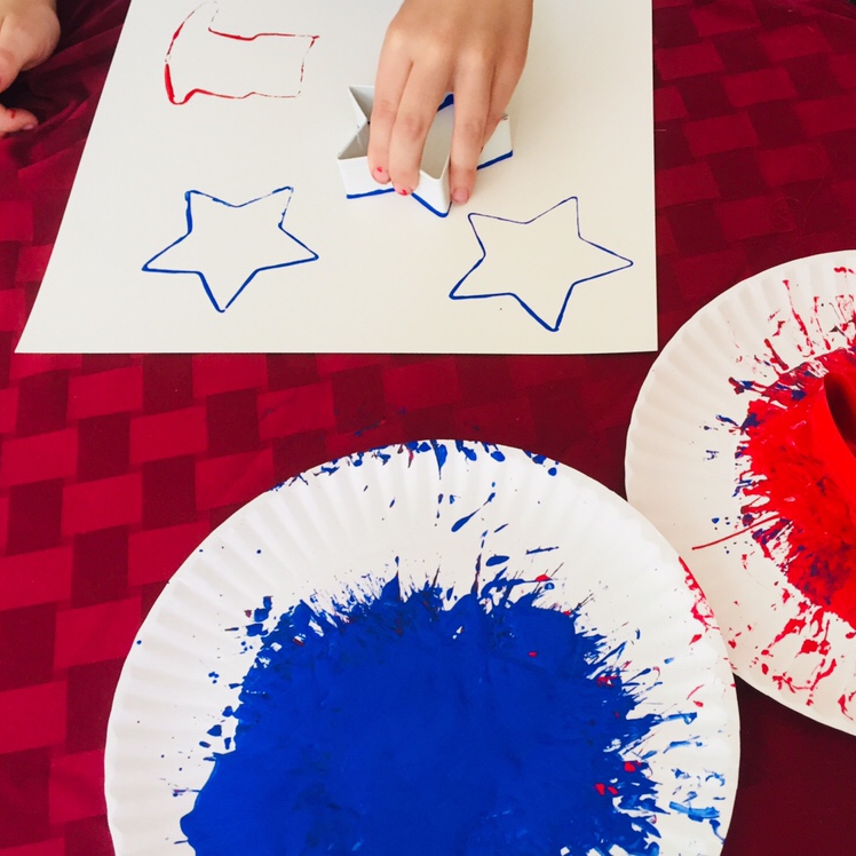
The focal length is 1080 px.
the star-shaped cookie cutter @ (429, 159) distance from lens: 49 centimeters
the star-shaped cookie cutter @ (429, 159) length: 8 centimeters
